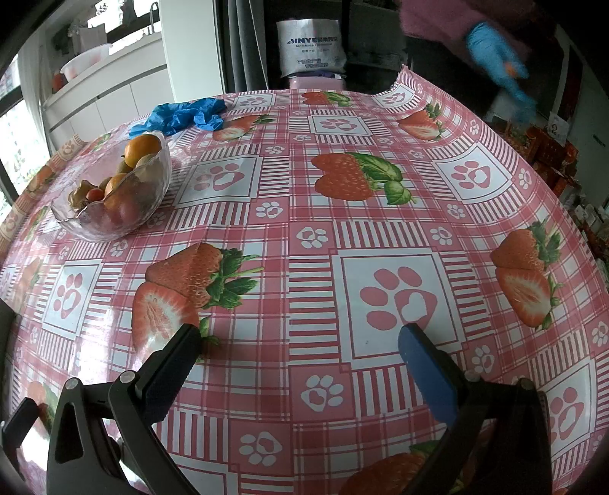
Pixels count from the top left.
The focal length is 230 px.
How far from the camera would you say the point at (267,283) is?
I'd estimate 0.133 meters.
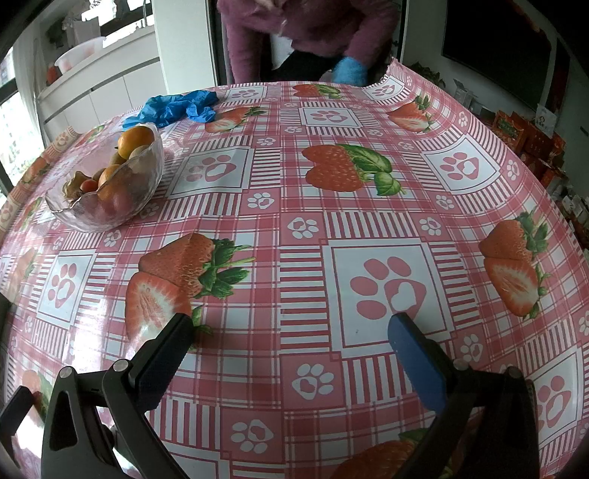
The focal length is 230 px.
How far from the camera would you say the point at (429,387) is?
I'd estimate 0.061 meters.
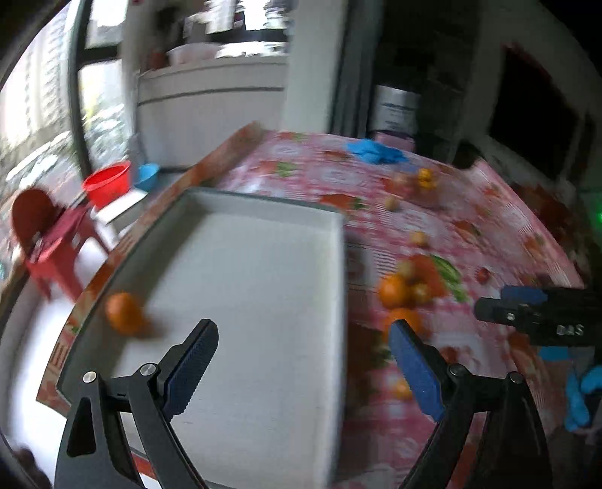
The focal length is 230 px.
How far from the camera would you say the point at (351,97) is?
I'd estimate 1.081 meters.
